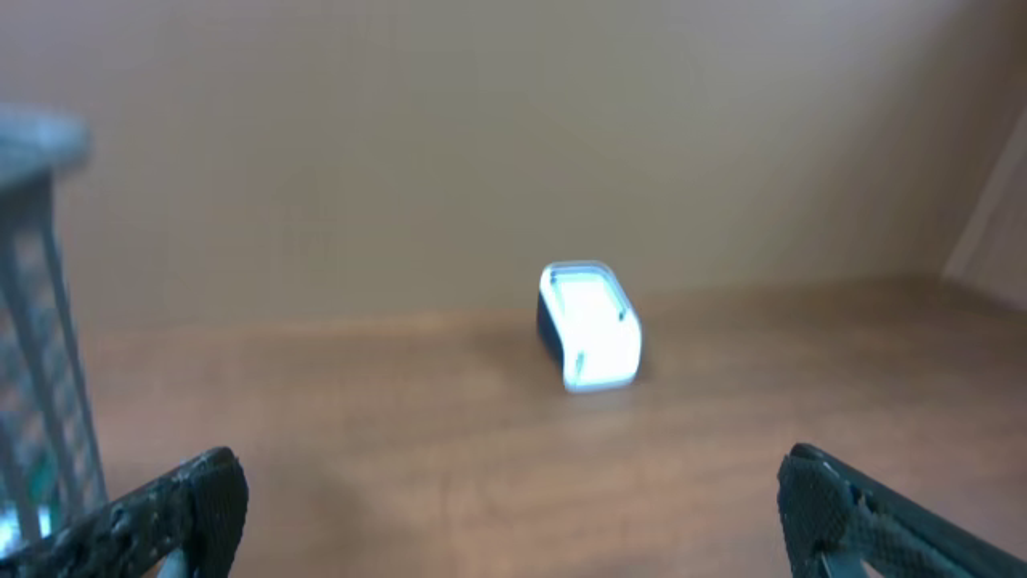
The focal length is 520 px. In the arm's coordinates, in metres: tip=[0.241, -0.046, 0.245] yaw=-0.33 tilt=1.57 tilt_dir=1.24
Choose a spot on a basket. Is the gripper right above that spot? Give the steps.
Basket: pixel (39, 321)
Going straight down, the gripper lands: below the image
Offset right in the image ≈ -0.223 m
Offset up in the image ≈ 0.141 m
Image right, in the arm's axes = (cos(yaw), sin(yaw)) = (cos(-0.33), sin(-0.33)) = (0.946, -0.324)
Image up, in the arm's axes = (-sin(yaw), cos(yaw)) = (0.324, 0.946)
Move = offset right · image right + offset up · image up = -0.223 · (0.946, -0.324) + 0.141 · (0.324, 0.946) = (-0.165, 0.206) m
New position = tip + move = (0.241, -0.046) + (-0.165, 0.206) = (0.076, 0.160) m
Length of the move = √((-0.165)² + 0.206²) = 0.264 m
Lined up (within 0.02 m)? 0.264 ≥ 0.02, so no
